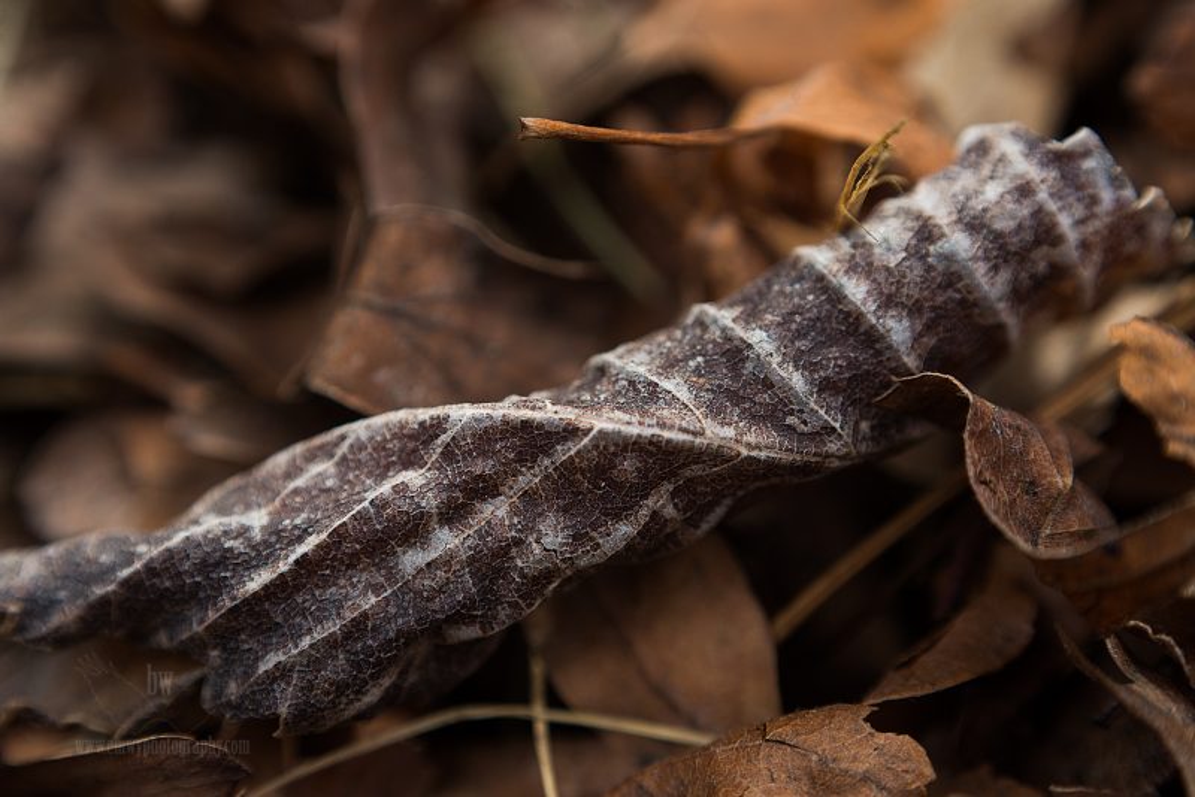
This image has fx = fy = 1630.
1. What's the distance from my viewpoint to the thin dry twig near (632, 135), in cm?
It's 18.2 cm away.
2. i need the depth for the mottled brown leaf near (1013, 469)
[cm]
About 16.6 cm.
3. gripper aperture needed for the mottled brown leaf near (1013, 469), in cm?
Looks like 1.1 cm.
